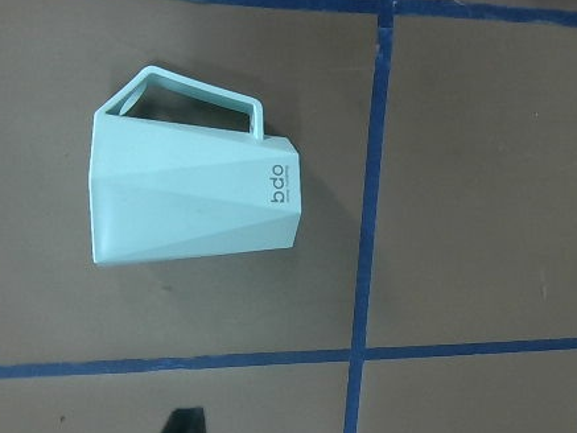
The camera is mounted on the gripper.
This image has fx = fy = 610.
I'm checking: the spot at (522,197) further than 20 cm from the camera? (Y/N)
Answer: Y
Pick the nearer of the spot at (104,3) and the spot at (188,400).
Answer: spot at (104,3)
camera to the spot at (287,226) distance pls
I need it in cm. Leave out the unit.
Answer: 33.7
Tell me the distance from the viewpoint to the spot at (156,407). I need it in cm. Leave out the unit.
Answer: 42.7
If you measured straight from the spot at (104,3) to the spot at (522,197) with a ruler, what would you get (cm)? Leave out the unit.
Answer: 29.4
